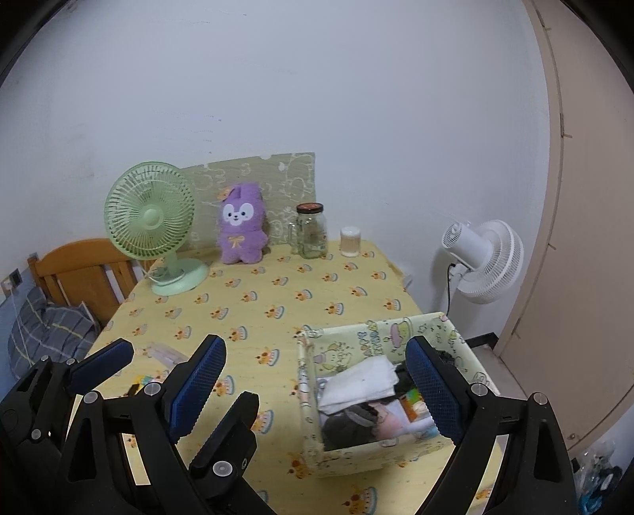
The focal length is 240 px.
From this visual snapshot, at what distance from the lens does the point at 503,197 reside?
0.737 m

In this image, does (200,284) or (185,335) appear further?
(200,284)

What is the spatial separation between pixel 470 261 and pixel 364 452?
0.689 meters

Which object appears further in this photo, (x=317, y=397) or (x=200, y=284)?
(x=200, y=284)

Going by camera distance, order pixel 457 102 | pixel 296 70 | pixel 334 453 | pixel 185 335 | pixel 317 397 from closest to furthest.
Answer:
pixel 334 453 → pixel 317 397 → pixel 185 335 → pixel 296 70 → pixel 457 102

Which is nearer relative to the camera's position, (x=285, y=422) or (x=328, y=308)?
(x=285, y=422)

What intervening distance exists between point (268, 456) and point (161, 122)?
2.764ft

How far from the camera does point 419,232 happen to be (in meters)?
0.791

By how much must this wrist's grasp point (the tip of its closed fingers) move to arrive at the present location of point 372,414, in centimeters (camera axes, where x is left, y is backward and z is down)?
(-6.1, -9.8, 11.9)

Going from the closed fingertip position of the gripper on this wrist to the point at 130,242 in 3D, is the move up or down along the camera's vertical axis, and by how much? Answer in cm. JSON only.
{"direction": "up", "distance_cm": 9.8}

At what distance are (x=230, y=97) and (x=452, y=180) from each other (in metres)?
0.751

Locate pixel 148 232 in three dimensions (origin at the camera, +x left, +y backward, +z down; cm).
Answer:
(34.4, -41.6, -8.1)

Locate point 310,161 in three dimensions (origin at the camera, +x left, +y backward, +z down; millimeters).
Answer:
(12, -655, -316)

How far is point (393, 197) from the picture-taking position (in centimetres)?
72.6

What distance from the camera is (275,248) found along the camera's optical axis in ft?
2.434

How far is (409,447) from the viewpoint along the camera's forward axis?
160mm

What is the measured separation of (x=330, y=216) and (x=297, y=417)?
590mm

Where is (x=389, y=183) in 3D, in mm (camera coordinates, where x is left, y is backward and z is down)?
(-231, -702, -274)

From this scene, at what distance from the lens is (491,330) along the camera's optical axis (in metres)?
1.137

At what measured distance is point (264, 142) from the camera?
2.011 feet

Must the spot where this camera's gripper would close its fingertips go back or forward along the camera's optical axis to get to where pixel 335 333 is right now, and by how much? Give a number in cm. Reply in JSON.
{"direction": "forward", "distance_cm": 15.3}

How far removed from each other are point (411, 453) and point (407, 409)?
0.252 ft

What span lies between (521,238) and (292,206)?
104.1cm

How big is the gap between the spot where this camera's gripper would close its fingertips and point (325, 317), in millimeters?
330

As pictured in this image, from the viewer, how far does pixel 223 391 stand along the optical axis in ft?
1.018

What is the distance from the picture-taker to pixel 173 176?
41.7 cm

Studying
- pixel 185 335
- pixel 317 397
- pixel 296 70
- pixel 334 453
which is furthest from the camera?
pixel 296 70
